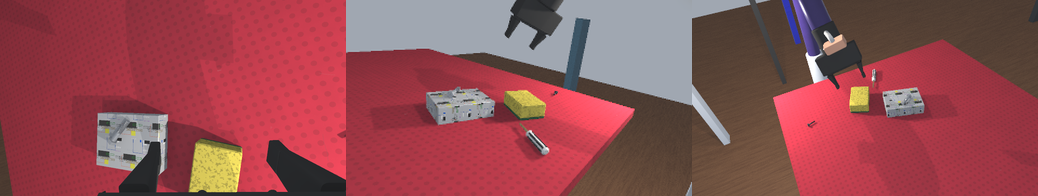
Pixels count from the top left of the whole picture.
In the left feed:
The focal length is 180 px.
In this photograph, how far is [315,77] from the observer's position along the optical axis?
0.266 m

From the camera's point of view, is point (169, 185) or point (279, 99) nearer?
point (279, 99)

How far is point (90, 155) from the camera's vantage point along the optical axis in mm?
415

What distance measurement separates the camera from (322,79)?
263 millimetres

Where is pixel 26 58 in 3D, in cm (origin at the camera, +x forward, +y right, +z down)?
(50.9, -41.7, -11.2)

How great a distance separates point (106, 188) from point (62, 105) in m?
0.229

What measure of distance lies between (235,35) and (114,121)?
26.9cm

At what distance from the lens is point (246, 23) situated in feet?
0.992

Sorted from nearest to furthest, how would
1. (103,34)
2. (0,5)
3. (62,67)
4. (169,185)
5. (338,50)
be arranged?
(338,50), (169,185), (103,34), (62,67), (0,5)

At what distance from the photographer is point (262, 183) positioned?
0.940 feet

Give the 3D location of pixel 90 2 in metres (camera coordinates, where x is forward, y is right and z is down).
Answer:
(0.430, -0.199, -0.229)

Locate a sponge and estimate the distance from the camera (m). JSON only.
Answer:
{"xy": [215, 166], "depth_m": 0.274}

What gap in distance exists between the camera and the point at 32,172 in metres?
0.484

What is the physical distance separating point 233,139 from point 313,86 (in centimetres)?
14.2

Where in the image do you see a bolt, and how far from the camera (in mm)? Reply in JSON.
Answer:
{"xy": [118, 133], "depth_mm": 325}

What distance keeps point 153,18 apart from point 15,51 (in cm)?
45.3

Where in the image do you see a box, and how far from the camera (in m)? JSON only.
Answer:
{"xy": [130, 139], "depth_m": 0.329}

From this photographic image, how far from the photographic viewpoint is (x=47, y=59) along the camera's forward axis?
479 mm

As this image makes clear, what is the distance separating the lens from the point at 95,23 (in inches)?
16.59

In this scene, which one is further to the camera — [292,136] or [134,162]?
[134,162]
